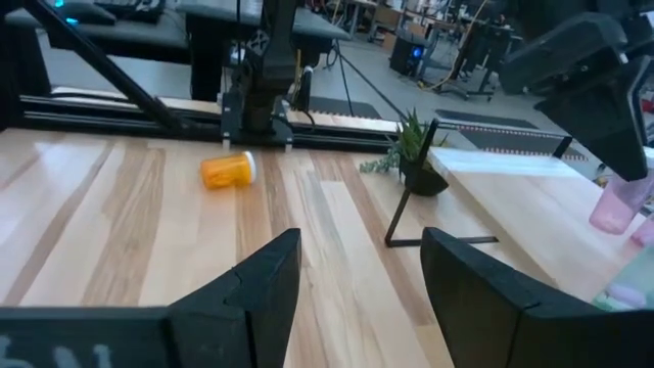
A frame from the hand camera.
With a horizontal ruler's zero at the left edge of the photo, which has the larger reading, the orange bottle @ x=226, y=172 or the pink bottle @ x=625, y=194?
the pink bottle
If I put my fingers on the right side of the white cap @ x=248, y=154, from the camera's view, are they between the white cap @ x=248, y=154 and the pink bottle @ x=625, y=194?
yes
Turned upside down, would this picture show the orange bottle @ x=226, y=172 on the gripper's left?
no
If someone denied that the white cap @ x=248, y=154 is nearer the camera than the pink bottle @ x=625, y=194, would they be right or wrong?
right
